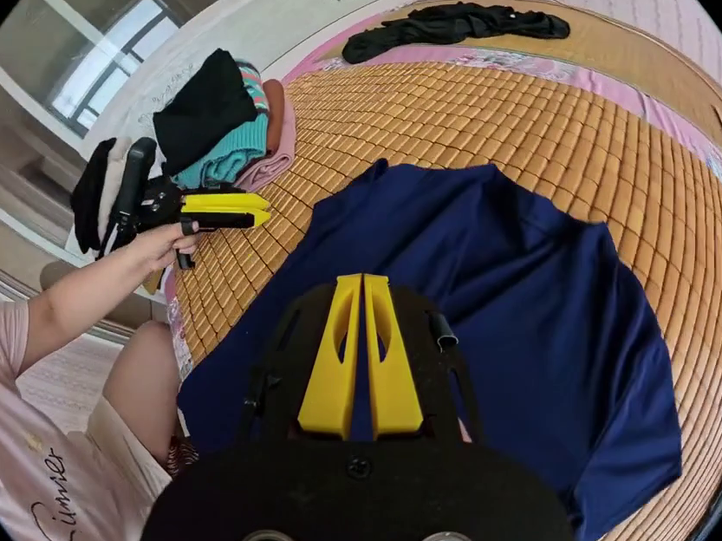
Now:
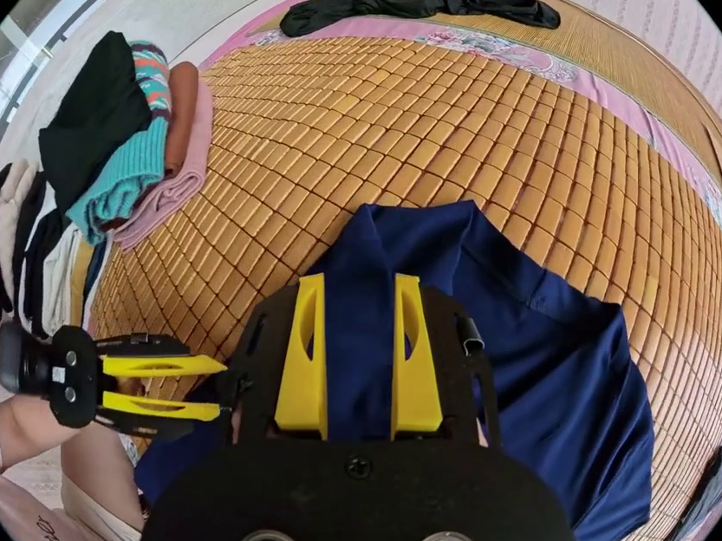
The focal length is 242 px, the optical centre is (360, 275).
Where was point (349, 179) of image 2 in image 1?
[397, 155]
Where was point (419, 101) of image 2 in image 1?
[447, 105]
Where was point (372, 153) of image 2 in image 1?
[413, 138]
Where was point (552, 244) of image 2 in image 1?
[537, 182]
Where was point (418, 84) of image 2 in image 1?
[447, 94]
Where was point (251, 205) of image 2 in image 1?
[329, 174]
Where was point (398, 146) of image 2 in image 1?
[430, 133]
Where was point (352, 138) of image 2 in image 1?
[399, 131]
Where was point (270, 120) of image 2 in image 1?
[342, 123]
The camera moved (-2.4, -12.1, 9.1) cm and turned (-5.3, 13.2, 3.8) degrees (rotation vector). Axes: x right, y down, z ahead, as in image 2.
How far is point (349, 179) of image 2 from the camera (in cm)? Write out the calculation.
Same point in image 1: (397, 155)
Lens distortion: too large to triangulate
Depth ≈ 24.6 cm
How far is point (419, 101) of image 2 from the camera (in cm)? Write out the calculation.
Same point in image 1: (447, 105)
Lens distortion: too large to triangulate
Depth ≈ 26.2 cm
